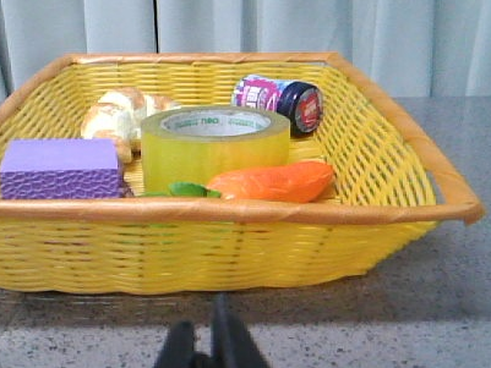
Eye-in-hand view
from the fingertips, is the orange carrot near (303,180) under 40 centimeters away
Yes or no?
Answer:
Yes
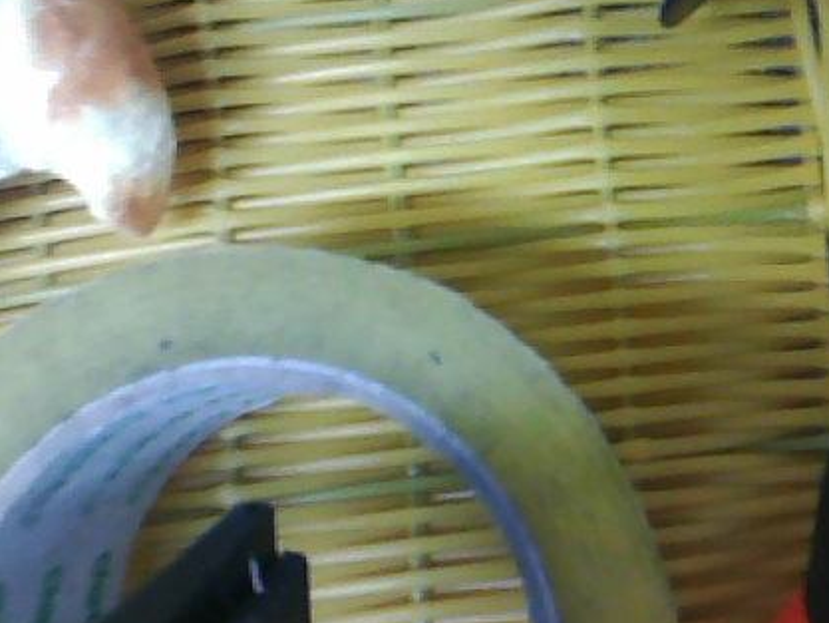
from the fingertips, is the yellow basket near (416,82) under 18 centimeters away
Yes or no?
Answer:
Yes
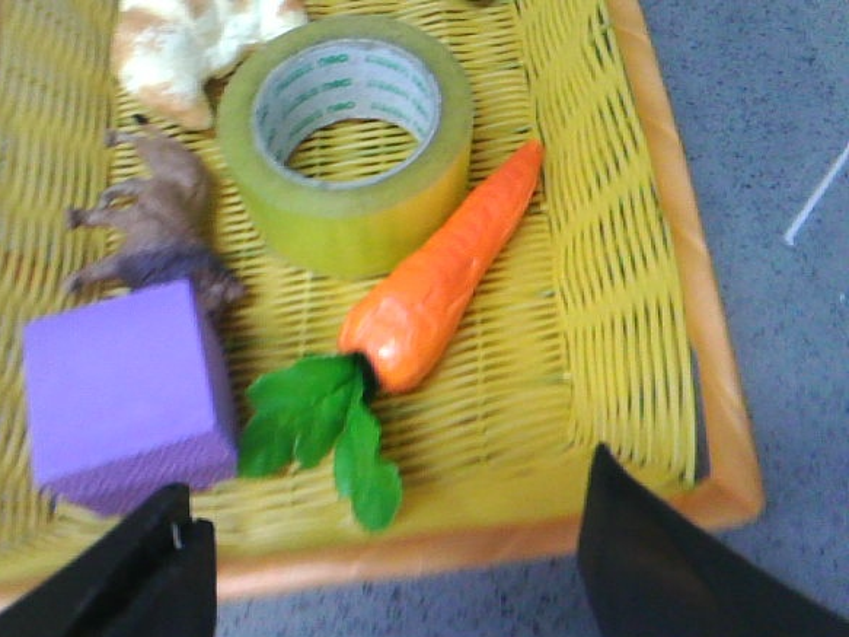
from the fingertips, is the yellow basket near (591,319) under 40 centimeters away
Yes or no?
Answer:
Yes
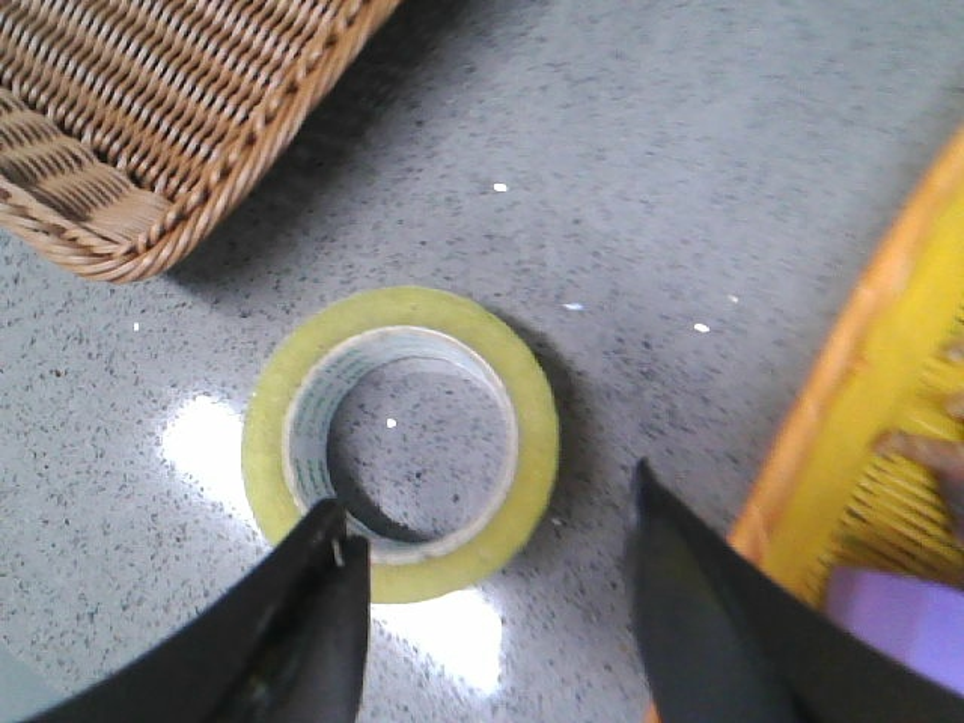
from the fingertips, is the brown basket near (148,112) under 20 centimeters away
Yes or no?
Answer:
No
